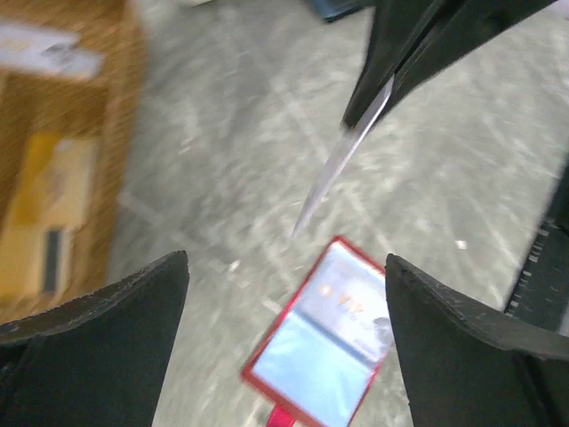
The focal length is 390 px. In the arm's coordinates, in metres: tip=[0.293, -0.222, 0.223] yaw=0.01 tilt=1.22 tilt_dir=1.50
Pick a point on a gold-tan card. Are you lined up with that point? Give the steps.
Gold-tan card: pixel (41, 218)
Spot straight below the gripper: (243, 308)
Gap right in the picture ≈ -0.174 m
Gap up in the picture ≈ 0.068 m
Picture right, in the arm's axes = (cos(yaw), sin(yaw)) = (cos(0.01), sin(0.01)) = (1.000, 0.010)
Picture up, in the arm's axes = (-sin(yaw), cos(yaw)) = (-0.010, 1.000)
Move = gap right × picture right + gap up × picture up = -0.174 × (1.000, 0.010) + 0.068 × (-0.010, 1.000) = (-0.175, 0.066) m
Target = tip + move = (0.293, -0.222) + (-0.175, 0.066) = (0.118, -0.156) m
Length of the move = √((-0.175)² + 0.066²) = 0.187 m
Lined up (within 0.02 m)? 0.187 ≥ 0.02, so no
